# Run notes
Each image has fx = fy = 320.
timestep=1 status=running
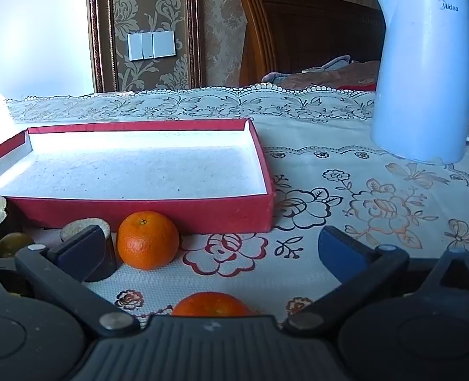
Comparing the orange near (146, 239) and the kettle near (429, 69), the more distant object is the kettle.
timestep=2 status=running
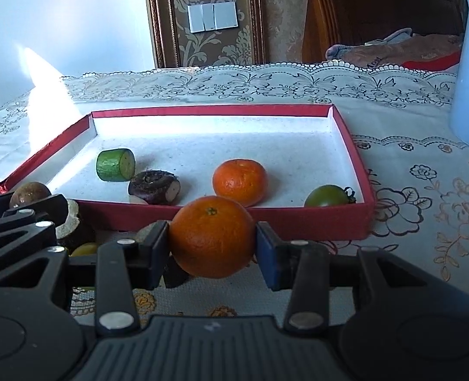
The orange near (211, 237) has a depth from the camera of 5.1 in.
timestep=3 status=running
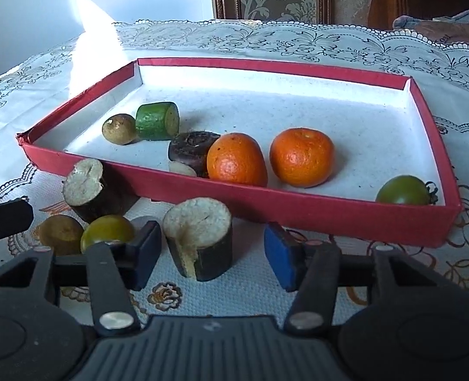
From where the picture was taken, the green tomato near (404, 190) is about 6.5 in away.
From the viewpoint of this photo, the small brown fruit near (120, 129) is 10.0 in away.
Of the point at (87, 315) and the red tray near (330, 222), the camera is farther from the red tray near (330, 222).
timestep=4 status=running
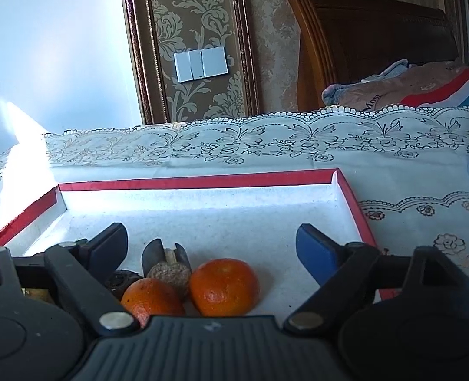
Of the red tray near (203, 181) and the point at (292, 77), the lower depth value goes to the red tray near (203, 181).
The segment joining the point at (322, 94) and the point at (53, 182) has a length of 37.2 in.
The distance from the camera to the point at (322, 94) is 43.0 in.
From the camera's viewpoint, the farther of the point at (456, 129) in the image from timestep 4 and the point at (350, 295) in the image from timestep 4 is the point at (456, 129) in the image from timestep 4.
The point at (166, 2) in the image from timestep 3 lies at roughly 31.7 in from the camera.
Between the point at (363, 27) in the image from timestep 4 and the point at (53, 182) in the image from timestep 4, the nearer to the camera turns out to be the point at (53, 182) in the image from timestep 4.
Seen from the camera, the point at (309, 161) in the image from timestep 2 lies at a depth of 12.5 in.
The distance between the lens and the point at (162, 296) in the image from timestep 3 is 6.4 in.
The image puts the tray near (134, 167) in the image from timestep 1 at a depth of 13.7 in.
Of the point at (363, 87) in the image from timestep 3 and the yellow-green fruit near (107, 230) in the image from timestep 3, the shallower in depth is the yellow-green fruit near (107, 230) in the image from timestep 3.
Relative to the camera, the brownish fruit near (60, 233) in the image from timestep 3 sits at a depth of 6.7 in.
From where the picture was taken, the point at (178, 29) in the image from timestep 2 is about 34.9 in away.
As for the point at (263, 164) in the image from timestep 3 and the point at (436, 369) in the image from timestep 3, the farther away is the point at (263, 164) in the image from timestep 3.
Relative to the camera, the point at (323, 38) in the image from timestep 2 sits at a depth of 43.8 in.
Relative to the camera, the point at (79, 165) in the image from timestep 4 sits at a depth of 19.6 in.
